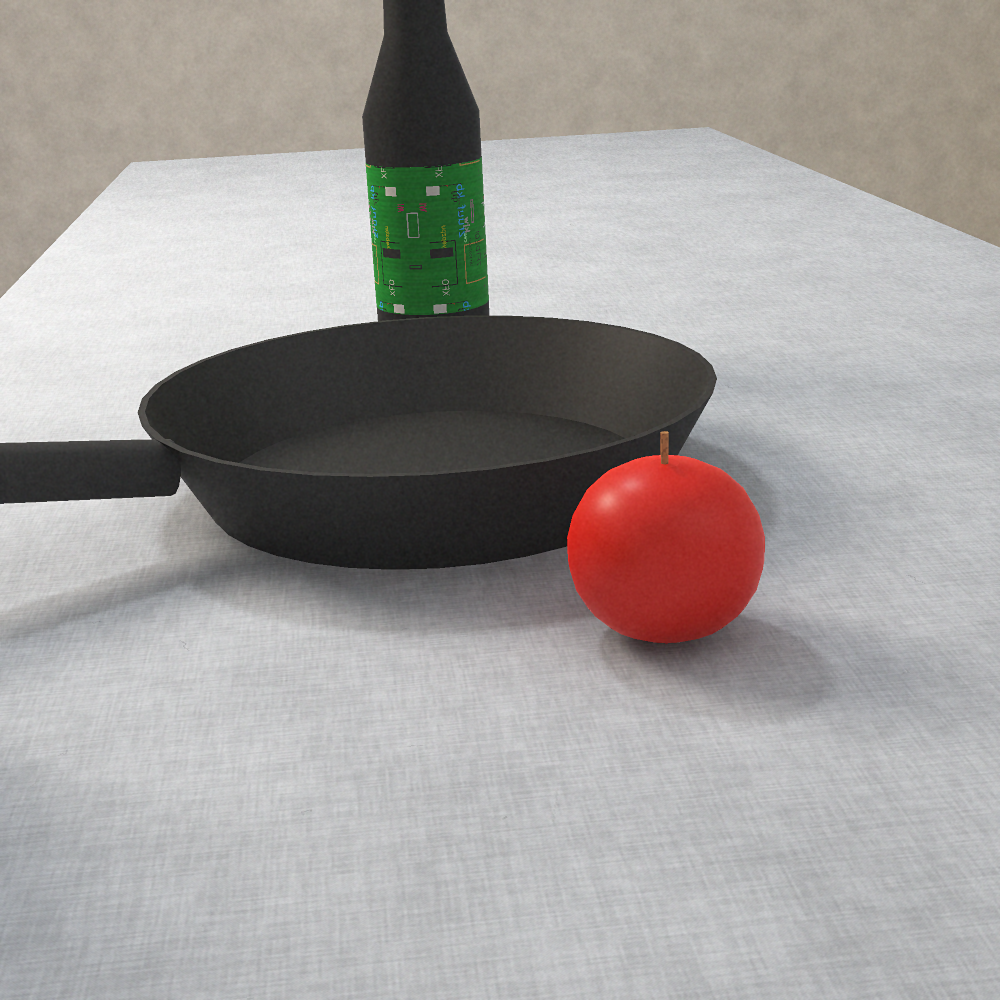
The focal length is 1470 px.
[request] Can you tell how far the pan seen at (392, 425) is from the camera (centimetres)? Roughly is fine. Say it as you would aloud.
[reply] seventy centimetres
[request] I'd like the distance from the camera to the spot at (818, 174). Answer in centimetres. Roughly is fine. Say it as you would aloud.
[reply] one hundred forty-two centimetres
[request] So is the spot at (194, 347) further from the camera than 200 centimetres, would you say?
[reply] no
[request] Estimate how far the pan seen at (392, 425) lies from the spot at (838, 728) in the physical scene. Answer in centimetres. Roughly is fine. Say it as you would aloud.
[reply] thirty-three centimetres
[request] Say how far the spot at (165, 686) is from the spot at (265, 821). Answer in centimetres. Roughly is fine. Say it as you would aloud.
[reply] nine centimetres
